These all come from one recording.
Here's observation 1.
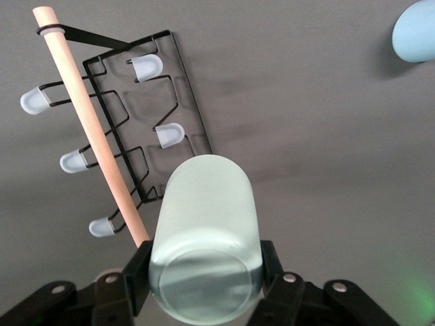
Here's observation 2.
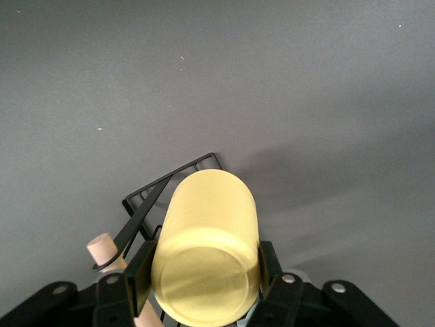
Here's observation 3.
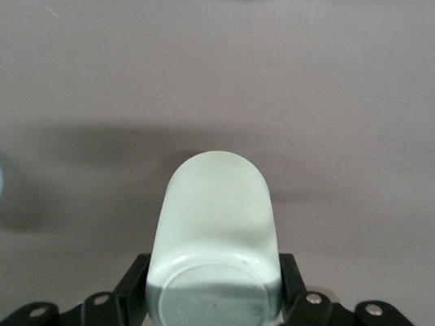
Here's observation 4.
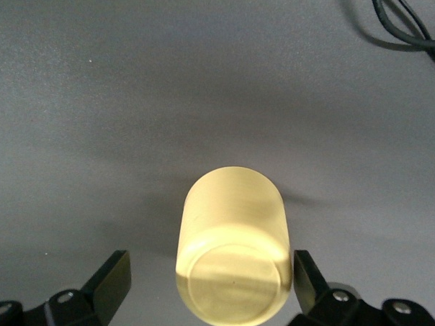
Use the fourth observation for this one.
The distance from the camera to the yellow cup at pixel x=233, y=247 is 12.6 cm.
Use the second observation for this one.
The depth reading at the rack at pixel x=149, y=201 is 25.0 cm.
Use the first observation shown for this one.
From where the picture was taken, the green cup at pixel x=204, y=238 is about 11.8 cm away.
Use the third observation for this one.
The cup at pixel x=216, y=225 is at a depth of 12.9 cm.
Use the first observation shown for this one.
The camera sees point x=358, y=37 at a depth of 35.5 cm.
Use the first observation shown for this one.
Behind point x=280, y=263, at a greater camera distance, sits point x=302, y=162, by 28.3 cm.
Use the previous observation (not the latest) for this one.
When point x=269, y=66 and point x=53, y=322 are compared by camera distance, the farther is point x=269, y=66.
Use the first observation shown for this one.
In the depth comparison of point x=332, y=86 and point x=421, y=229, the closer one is point x=332, y=86.
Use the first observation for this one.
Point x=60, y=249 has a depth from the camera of 46.2 cm.
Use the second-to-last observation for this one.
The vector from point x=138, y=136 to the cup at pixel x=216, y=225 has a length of 13.4 cm.
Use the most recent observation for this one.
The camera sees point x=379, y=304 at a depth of 22.5 cm.
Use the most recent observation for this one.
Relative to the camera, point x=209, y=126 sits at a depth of 20.3 cm.
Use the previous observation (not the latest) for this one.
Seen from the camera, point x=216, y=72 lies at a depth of 22.8 cm.
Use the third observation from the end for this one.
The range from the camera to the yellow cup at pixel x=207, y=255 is 12.8 cm.
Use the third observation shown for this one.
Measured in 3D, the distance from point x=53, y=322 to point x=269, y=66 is 19.6 cm.
